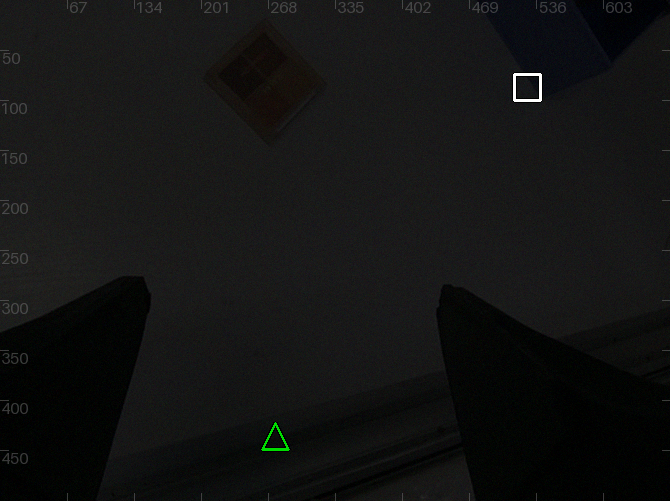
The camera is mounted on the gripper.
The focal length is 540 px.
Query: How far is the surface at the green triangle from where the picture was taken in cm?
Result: It's 37.6 centimeters away.
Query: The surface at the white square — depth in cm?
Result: Roughly 51.2 centimeters from the viewpoint.
